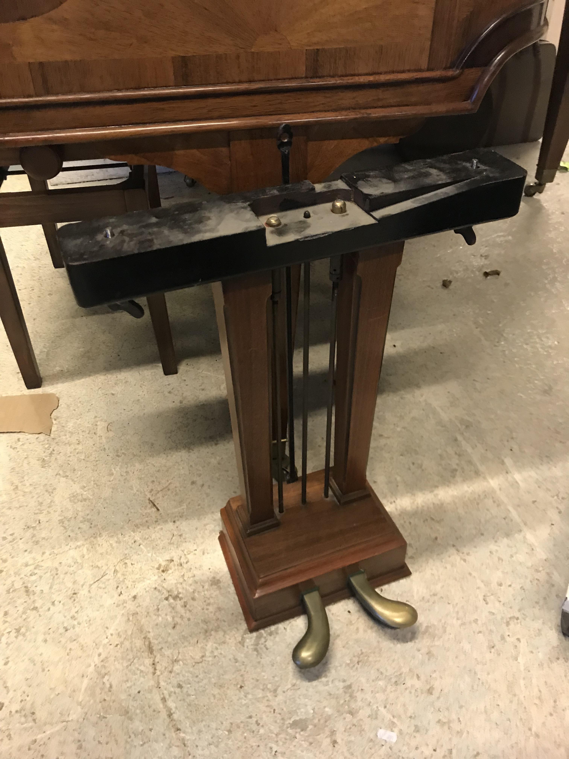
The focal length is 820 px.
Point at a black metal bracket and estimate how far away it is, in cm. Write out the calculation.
Position in the image: (287, 236)
Endpoints: (67, 266), (522, 179)
Size in pixels = sqrt((522 - 67)**2 + (266 - 179)**2) = 463 px
Physical size ~ 57.4 cm
Distance from the camera = focal length * physical size / size in pixels = 820 * 57.4 / 463 = 101.7 cm
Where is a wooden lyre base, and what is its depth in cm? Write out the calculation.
Position in the image: (309, 552)
Endpoints: (230, 573), (397, 529)
Size in pixels = sqrt((397 - 230)**2 + (573 - 529)**2) = 173 px
Physical size ~ 29.0 cm
Distance from the camera = focal length * physical size / size in pixels = 820 * 29.0 / 173 = 137.5 cm
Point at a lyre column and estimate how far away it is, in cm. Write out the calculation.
Position in the image: (249, 390)
Endpoints: (240, 278), (259, 531)
Size in pixels = sqrt((259 - 240)**2 + (531 - 278)**2) = 254 px
Physical size ~ 36.4 cm
Distance from the camera = focal length * physical size / size in pixels = 820 * 36.4 / 254 = 117.5 cm
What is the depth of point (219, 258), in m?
0.989
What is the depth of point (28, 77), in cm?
90.3
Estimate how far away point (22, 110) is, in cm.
92.1
